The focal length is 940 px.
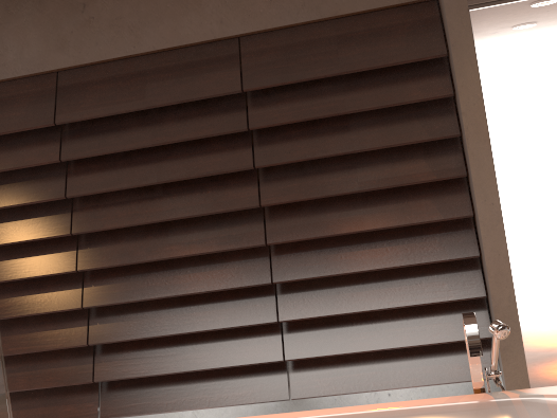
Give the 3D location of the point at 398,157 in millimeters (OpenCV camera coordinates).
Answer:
(570, -249, 4548)

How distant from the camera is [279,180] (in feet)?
15.1

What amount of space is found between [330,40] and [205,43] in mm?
639

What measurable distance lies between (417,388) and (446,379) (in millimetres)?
232

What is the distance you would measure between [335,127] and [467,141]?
2.14 feet

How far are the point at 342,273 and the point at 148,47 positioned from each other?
149cm

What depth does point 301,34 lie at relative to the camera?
15.2 feet

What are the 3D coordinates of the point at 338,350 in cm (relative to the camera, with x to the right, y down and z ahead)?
(28, 68, 456)

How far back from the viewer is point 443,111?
14.8ft

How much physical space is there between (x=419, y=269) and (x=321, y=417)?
1.73 metres

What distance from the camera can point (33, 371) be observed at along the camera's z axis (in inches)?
189

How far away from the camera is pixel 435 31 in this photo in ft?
14.7

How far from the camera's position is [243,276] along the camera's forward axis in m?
4.63

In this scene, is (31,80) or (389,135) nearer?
(389,135)

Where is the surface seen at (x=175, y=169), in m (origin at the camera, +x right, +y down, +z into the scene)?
(-0.51, -0.20, 4.65)

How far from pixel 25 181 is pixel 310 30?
1.65m

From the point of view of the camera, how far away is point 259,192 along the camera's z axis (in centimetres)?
472

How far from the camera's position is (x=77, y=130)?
15.6 ft

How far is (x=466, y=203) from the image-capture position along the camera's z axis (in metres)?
4.48
